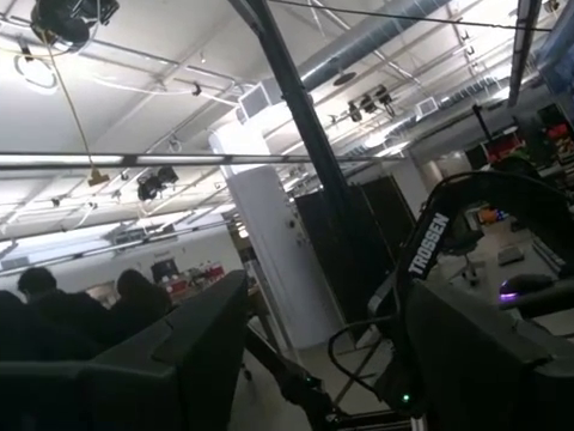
Distance from camera to the surface at column 352, row 103 minus distance to the surface at column 99, row 177: what is it?

The surface at column 352, row 103 is farther from the camera than the surface at column 99, row 177 by 2.96 m.

In this image, is the surface at column 541, row 132 over 5 m away from the camera? Reply YES or NO.

NO

If you measured straight from the surface at column 352, row 103 to the surface at column 541, row 132 with a ruler, what would you get?

The distance of the surface at column 352, row 103 from the surface at column 541, row 132 is about 2.39 m.

Please tell me the depth of the surface at column 264, row 95 as seen from the camera.

From the viewpoint of this photo, the surface at column 264, row 95 is 3.93 m away.

